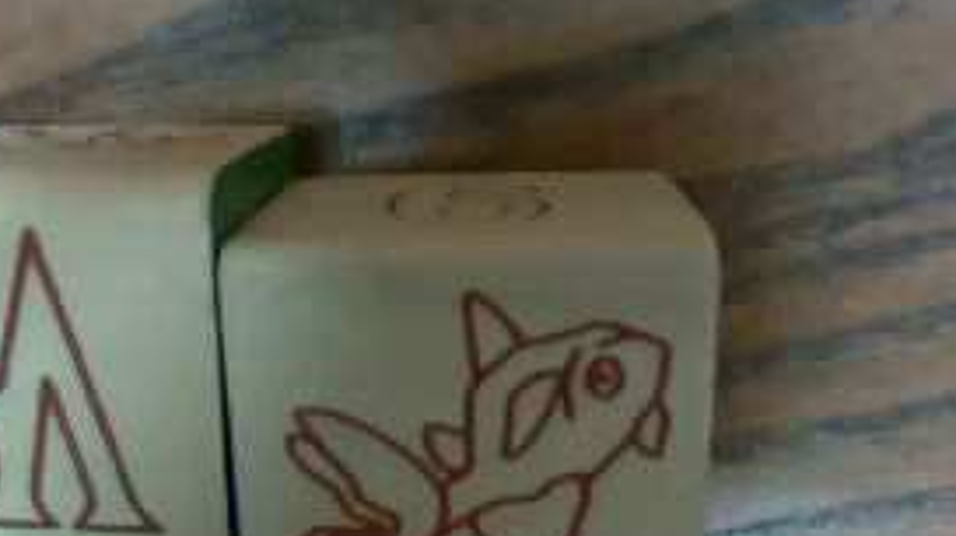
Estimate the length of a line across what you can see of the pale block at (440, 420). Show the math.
True size ≈ 3.0 cm
Edges: (232, 420), (709, 420)
Size in pixels = 709 - 232 = 477 px
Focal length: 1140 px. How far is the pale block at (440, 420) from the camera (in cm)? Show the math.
Depth = focal length * true size / size in pixels = 1140 * 3.0 / 477 = 7.2 cm
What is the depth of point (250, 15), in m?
0.09
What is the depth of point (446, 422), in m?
0.07
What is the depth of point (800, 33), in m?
0.09
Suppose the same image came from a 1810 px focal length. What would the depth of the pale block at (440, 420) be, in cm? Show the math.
Depth = focal length * true size / size in pixels = 1810 * 3.0 / 477 = 11.4 cm
